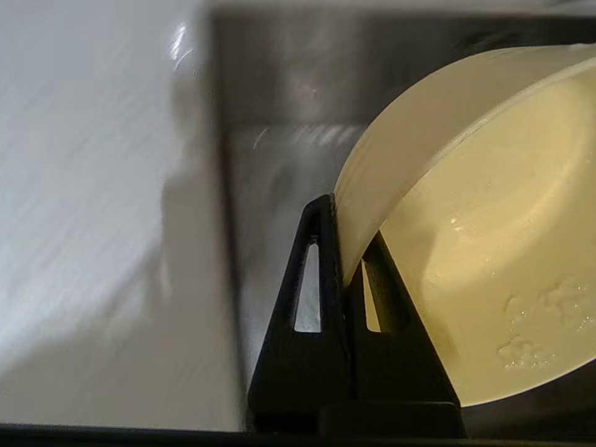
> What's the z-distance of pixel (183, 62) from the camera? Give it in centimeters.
25.7
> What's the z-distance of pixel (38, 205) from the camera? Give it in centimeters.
22.5
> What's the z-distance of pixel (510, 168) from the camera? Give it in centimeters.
14.8
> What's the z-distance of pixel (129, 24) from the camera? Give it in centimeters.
25.3
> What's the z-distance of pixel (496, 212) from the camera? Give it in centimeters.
15.8
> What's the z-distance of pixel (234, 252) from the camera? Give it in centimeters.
24.6
